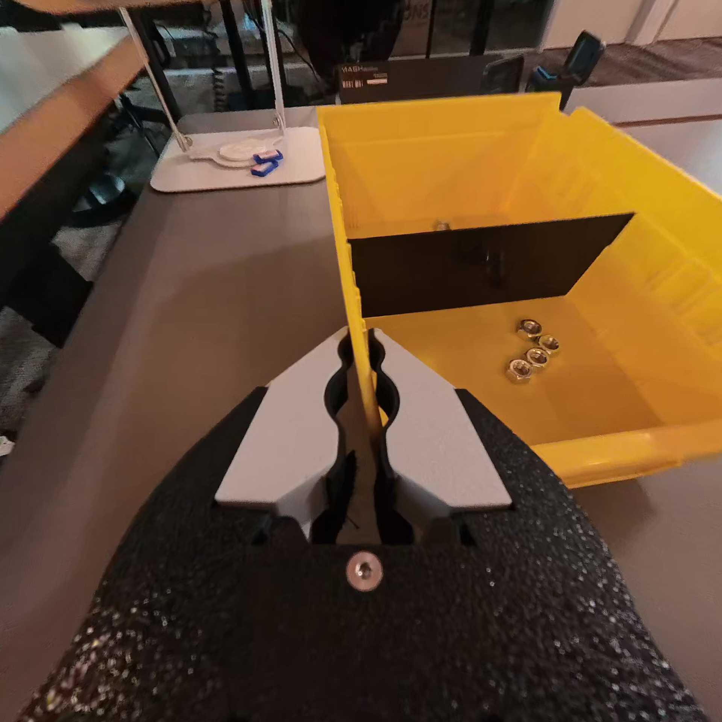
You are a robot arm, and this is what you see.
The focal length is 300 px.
1. Check: the white base plate at (x=234, y=172) nearer than 20 centimetres to camera? (yes/no)
no
2. Let me know the depth of the black box at (x=410, y=78). Use centimetres.
~48.1 centimetres
3. If you measured from the camera, would the black divider at (x=480, y=261) or the spot at (x=122, y=150) be closer?
the black divider at (x=480, y=261)
4. Find out if the yellow bin at (x=430, y=129) is farther than 60 centimetres from the camera
(yes/no)
no
5. Can you tell how far the grey table at (x=195, y=312) is from the camera in centimetres?
~26.8 centimetres
6. Ranking the spot at (x=257, y=514) and the spot at (x=286, y=364) by distance from the camera, which comes out farther?
the spot at (x=286, y=364)
7. Tell me which of the spot at (x=11, y=385) and the spot at (x=335, y=125) is more distant from the lens.
the spot at (x=11, y=385)
8. Would the spot at (x=339, y=151) be more than 60 centimetres from the camera in this shot? (yes/no)
no
